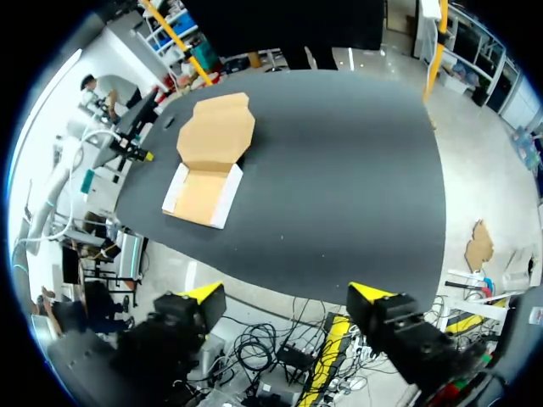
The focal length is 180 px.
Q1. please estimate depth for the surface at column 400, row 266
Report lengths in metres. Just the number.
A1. 0.276

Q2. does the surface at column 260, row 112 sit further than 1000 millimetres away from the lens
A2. Nope.

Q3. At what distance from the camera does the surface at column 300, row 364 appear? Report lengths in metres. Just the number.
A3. 0.783

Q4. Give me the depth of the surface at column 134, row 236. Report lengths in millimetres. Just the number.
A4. 1273

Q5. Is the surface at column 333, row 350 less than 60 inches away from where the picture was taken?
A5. Yep.

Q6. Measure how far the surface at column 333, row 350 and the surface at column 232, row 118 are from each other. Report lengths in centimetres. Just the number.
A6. 120.0

